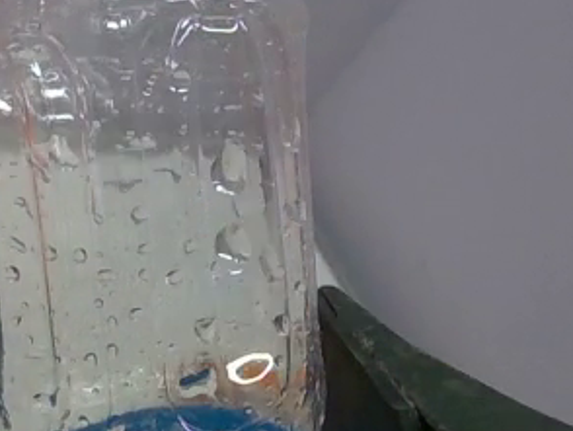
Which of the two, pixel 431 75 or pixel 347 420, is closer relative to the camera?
pixel 347 420

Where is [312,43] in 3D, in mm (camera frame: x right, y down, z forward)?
(30, -204, 920)

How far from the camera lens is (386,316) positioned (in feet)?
3.090

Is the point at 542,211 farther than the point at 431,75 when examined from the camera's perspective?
No

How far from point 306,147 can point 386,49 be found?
0.151m

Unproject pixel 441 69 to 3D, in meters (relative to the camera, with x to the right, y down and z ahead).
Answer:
(0.172, -0.164, 0.887)

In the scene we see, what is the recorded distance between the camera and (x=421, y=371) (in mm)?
103

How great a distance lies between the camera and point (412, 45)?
0.914m

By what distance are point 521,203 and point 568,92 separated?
119 millimetres

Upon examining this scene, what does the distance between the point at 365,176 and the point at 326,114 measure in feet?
0.341

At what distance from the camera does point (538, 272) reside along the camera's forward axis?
31.98 inches

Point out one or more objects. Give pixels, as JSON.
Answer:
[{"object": "clear bottle", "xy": [125, 229]}]

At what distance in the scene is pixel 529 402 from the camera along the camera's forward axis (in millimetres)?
820

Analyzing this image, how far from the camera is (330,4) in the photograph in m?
0.885

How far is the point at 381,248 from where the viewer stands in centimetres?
94.8

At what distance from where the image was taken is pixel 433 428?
8.2 centimetres

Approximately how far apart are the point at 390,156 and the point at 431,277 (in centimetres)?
15.2
